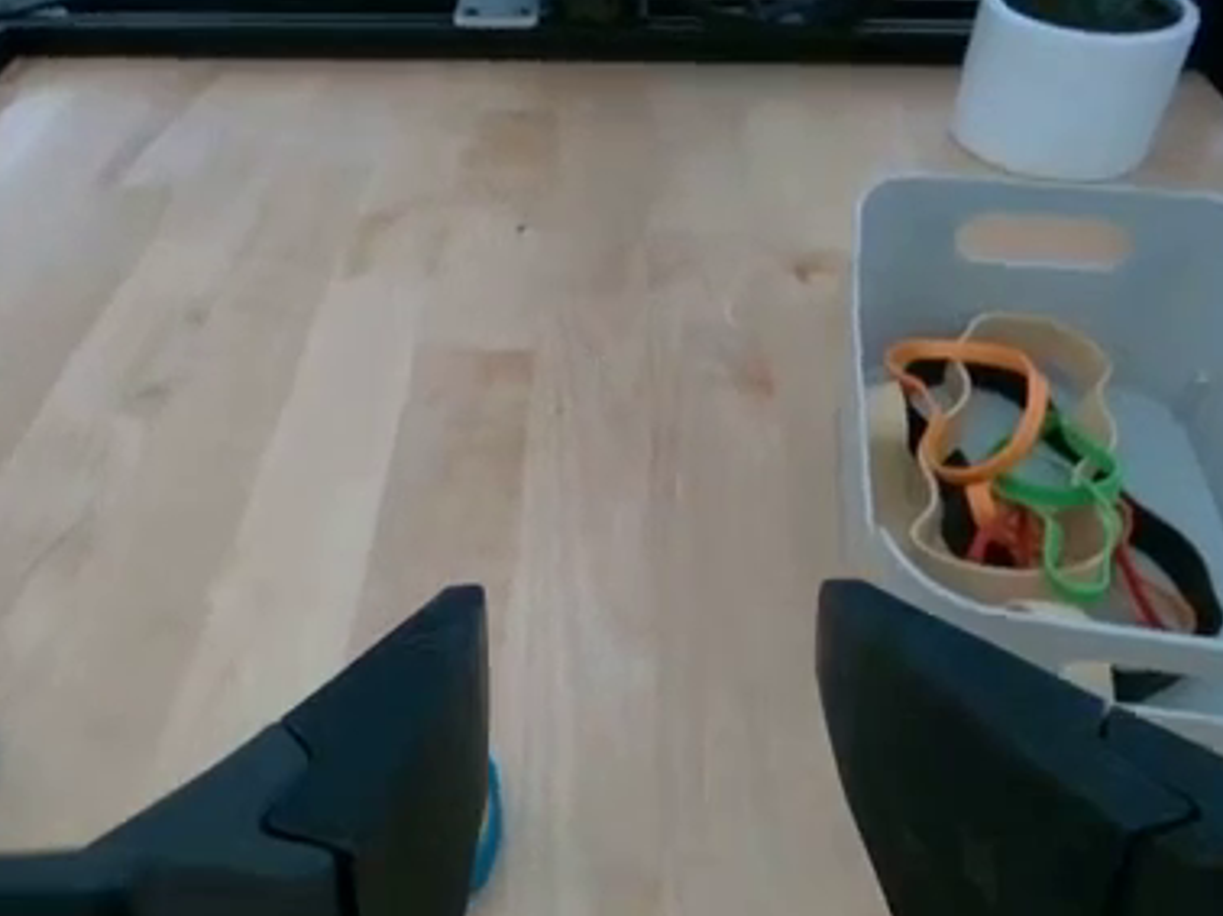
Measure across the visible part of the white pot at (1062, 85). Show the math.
True size ≈ 9.3 cm
Edges: (968, 57), (1168, 97)
Size in pixels = √((1168 − 968)² + (97 − 57)²) = 204 px
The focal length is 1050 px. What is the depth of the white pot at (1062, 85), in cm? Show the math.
Distance = focal length × true size ÷ size in pixels = 1050 × 9.3 ÷ 204 = 47.9 cm
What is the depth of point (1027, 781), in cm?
6.7
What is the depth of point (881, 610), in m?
0.096
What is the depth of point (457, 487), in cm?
36.3
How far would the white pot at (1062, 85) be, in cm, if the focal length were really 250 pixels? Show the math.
Distance = focal length × true size ÷ size in pixels = 250 × 9.3 ÷ 204 = 11.4 cm
